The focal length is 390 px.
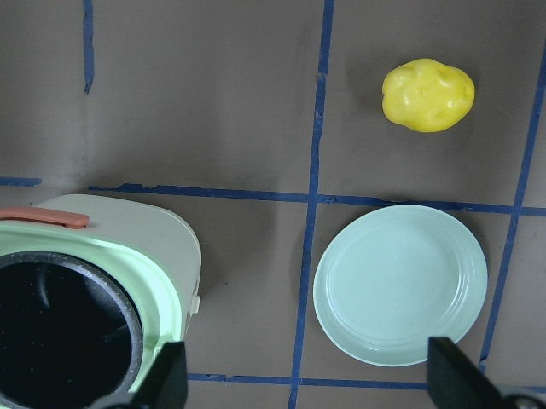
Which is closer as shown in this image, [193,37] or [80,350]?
[80,350]

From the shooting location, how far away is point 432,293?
18.56 inches

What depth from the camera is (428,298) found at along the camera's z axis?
18.62 inches

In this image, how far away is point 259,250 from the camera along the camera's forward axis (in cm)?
46.0

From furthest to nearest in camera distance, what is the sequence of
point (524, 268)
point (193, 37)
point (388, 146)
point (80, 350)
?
point (524, 268), point (388, 146), point (193, 37), point (80, 350)

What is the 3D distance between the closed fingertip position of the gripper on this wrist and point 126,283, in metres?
0.168

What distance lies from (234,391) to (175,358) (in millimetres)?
415

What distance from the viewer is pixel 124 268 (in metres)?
0.280

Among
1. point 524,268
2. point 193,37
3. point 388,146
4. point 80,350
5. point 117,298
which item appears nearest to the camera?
point 117,298

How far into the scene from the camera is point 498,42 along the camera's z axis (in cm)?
41.3

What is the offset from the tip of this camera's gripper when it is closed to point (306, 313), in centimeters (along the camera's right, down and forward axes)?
(2.4, 7.7, 32.0)

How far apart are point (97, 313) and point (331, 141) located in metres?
0.307

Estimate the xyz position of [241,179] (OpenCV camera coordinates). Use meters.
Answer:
(-0.041, -0.025, 0.440)

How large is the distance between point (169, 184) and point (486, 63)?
0.367 m

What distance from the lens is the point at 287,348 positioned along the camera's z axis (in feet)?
1.606

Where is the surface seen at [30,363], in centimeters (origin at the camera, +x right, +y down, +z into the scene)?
(-21.3, 13.9, 33.7)

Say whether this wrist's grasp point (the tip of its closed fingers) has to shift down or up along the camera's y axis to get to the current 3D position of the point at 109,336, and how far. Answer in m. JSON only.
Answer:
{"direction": "down", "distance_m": 0.076}

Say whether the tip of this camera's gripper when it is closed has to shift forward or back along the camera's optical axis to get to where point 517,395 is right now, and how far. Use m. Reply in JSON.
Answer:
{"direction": "back", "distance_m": 0.053}

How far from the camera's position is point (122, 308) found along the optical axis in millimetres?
279

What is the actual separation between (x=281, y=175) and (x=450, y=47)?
223 mm

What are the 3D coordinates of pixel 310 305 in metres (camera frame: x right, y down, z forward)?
(0.040, 0.126, 0.477)

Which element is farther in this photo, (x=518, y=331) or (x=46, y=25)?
(x=518, y=331)

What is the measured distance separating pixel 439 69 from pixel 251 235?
0.857 ft

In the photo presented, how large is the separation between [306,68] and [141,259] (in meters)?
0.258

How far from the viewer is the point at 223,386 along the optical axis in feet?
1.638

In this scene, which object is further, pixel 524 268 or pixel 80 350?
pixel 524 268

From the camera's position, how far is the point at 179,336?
11.84 inches
